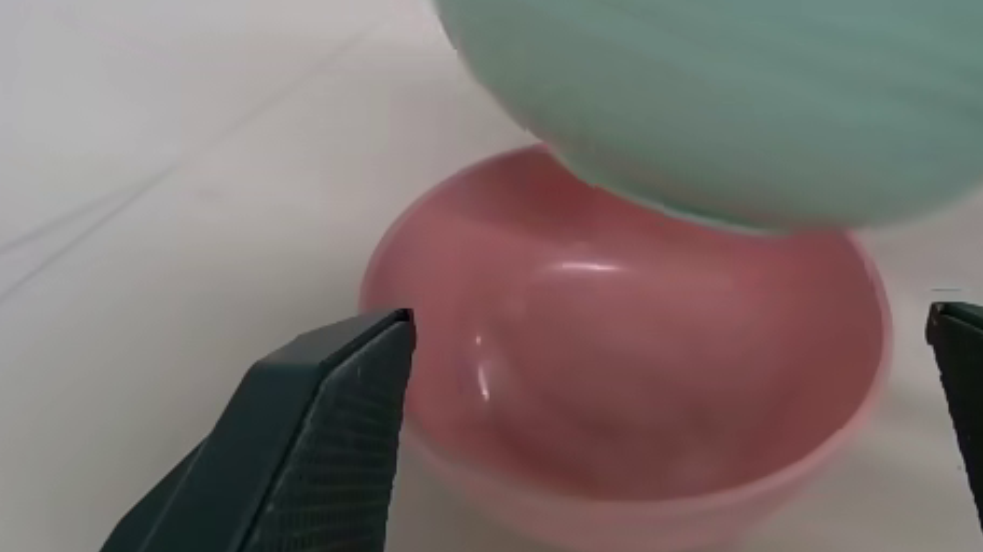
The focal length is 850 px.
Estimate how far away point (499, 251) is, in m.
0.259
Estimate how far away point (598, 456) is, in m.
0.225
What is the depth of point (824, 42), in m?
0.120
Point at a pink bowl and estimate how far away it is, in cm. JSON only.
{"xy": [628, 376], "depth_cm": 24.6}
